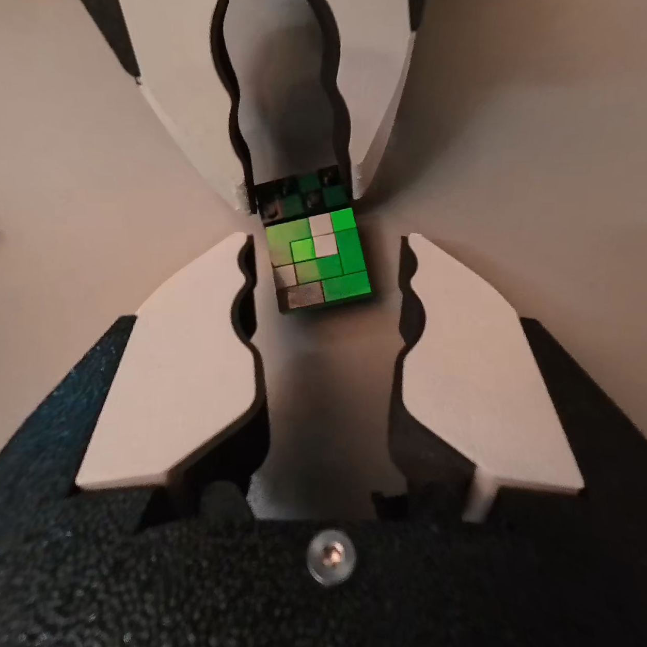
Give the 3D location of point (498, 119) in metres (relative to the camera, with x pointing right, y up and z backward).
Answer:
(0.073, 0.086, -0.161)

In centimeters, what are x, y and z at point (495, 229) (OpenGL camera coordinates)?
(6.5, 3.7, -15.3)

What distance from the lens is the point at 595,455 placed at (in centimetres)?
6.8

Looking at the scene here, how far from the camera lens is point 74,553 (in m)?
0.058

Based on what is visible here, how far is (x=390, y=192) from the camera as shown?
0.530 ft

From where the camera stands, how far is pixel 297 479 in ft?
0.480

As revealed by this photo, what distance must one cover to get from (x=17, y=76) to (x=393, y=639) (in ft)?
0.904

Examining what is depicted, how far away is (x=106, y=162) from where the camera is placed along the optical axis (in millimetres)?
182

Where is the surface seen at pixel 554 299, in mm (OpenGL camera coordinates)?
(82, 10, -146)

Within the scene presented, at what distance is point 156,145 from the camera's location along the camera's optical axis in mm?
180

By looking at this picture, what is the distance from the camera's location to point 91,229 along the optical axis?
0.576 ft

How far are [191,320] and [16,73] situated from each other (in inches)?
8.36

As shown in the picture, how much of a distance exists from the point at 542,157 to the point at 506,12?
0.078 m

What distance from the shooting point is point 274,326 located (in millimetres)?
157

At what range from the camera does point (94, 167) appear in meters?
0.182
